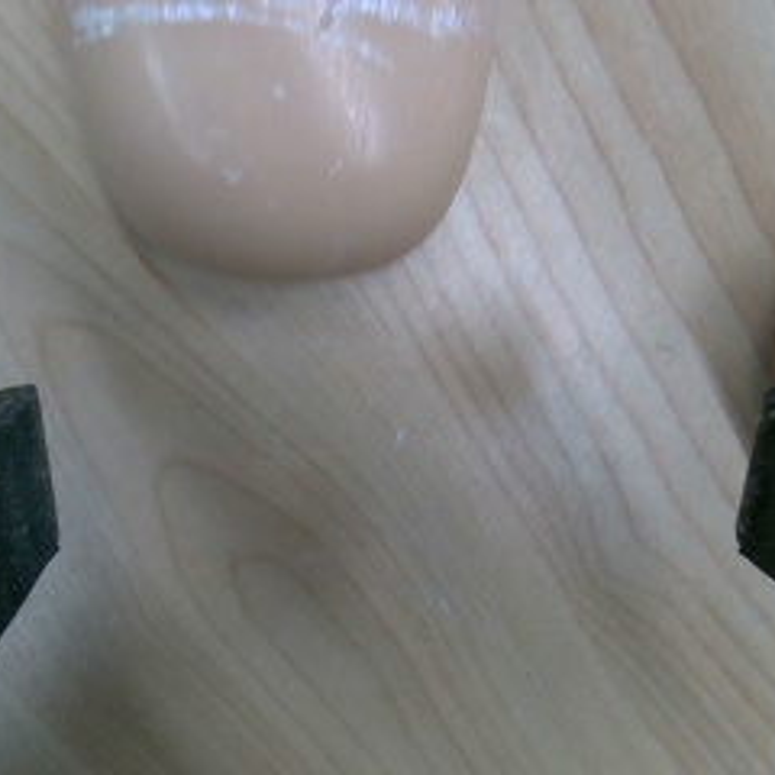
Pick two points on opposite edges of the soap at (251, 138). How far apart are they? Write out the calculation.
Actual size: about 5.2 cm
Endpoints: (92, 138), (476, 138)
Size in the image = 476 - 92 = 384 px
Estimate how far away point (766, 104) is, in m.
0.122
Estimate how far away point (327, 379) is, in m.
0.119
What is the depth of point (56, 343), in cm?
11.1
